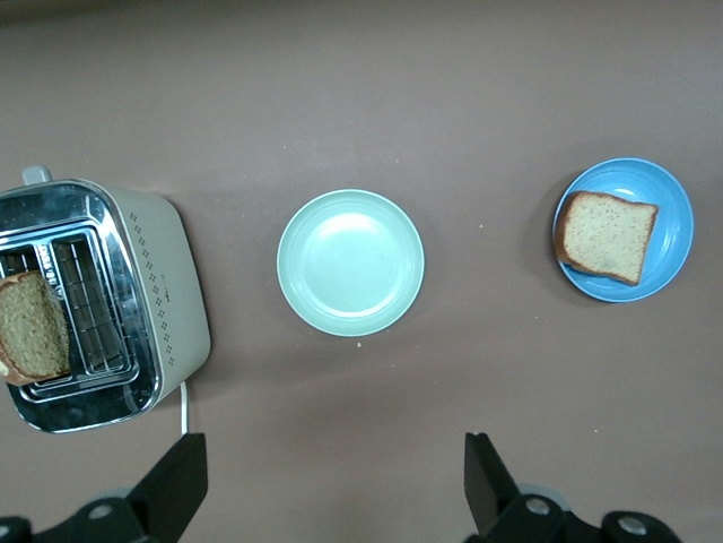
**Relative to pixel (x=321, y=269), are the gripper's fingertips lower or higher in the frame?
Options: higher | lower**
lower

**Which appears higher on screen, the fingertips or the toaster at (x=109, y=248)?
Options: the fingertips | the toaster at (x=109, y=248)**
the toaster at (x=109, y=248)

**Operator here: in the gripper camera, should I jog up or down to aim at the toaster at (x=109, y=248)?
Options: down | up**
up

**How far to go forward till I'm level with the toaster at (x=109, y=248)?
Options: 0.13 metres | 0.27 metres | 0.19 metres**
0.27 metres

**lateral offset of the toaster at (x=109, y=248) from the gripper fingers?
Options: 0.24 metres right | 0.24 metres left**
0.24 metres left

